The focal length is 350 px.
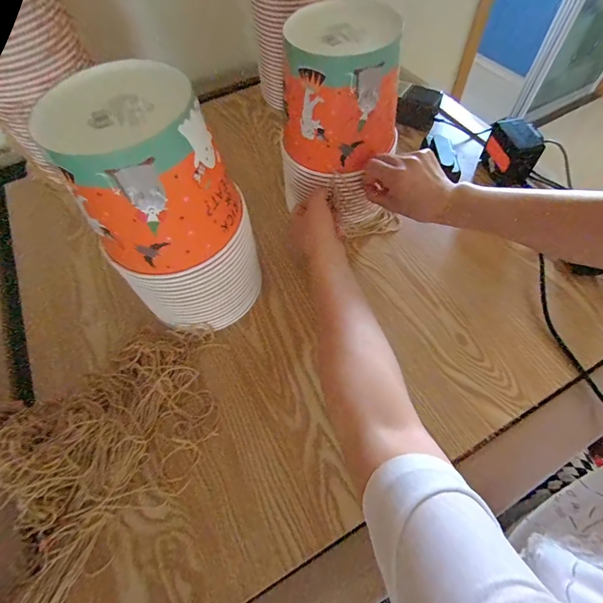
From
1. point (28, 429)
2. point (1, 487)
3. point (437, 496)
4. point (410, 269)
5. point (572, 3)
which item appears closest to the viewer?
point (437, 496)

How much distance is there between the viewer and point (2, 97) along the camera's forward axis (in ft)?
1.591

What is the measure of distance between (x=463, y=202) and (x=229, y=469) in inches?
15.93

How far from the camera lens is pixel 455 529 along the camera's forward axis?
0.190 m

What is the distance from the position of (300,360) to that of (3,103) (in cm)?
55.2

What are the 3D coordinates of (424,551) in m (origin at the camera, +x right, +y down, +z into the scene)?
(0.069, 0.141, 0.195)

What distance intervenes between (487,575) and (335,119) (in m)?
0.411

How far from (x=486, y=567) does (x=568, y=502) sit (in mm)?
210

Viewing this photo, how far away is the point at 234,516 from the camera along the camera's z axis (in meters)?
0.358

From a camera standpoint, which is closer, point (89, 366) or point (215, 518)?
point (215, 518)

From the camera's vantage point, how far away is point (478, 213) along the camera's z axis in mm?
407

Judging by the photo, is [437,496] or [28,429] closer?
[437,496]

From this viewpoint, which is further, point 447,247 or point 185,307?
point 447,247

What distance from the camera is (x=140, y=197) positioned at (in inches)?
10.98

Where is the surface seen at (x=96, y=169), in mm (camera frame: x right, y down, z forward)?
(-153, -98, 257)

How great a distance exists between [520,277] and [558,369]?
13.5 cm

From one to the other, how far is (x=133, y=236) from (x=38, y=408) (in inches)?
10.04

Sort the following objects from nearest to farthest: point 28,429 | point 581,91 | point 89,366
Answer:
1. point 28,429
2. point 89,366
3. point 581,91

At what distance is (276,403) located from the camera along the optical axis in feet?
1.355

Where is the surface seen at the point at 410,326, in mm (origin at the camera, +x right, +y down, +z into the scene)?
(143, 33, 455)

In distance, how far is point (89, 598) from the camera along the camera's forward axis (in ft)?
1.051

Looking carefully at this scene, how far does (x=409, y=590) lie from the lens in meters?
0.192

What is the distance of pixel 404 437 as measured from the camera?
26.9 cm
